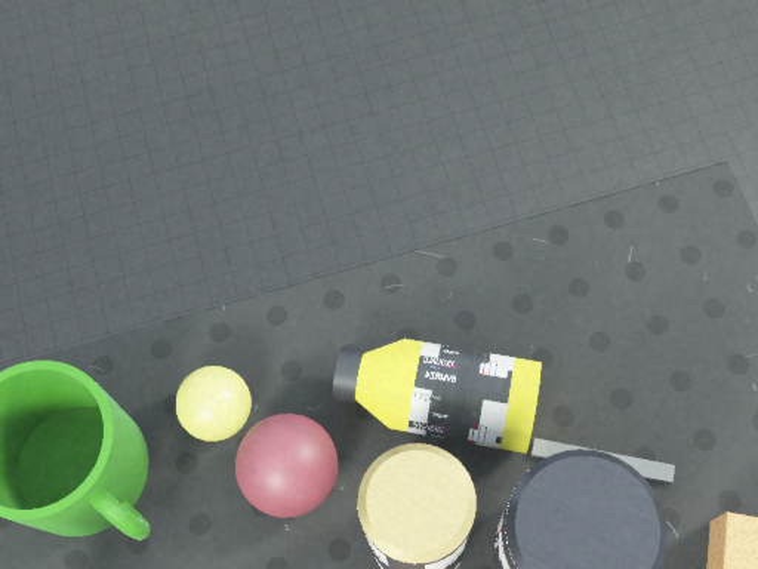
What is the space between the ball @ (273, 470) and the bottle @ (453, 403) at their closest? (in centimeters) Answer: 1.8 cm.
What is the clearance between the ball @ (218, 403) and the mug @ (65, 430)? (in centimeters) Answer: 2.5 cm.
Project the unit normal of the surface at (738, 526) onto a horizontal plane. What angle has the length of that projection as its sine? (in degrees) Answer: 0°.
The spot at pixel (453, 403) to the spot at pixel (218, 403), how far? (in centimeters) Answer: 13.1 cm.
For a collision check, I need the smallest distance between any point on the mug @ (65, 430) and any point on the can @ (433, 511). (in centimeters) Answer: 11.7 cm.
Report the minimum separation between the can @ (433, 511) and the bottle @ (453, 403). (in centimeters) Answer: 2.8 cm.
